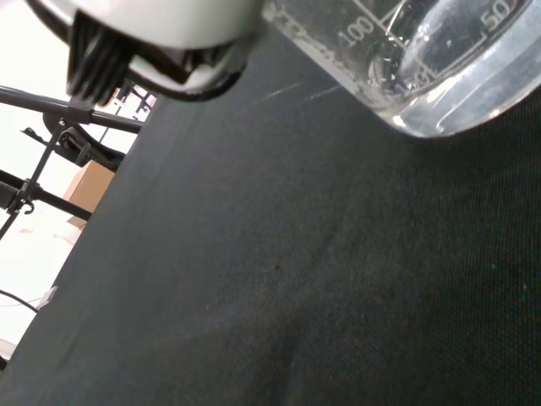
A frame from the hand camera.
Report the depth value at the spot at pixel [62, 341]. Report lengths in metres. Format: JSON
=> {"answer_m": 0.36}
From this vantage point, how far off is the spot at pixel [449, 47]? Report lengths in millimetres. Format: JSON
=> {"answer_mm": 112}
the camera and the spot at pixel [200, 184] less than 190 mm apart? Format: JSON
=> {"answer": false}
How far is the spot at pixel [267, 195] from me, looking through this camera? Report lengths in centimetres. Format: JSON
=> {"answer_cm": 21}
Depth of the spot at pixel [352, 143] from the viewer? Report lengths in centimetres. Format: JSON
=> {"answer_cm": 17}
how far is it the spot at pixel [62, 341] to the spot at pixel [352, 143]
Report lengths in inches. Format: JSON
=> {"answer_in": 11}
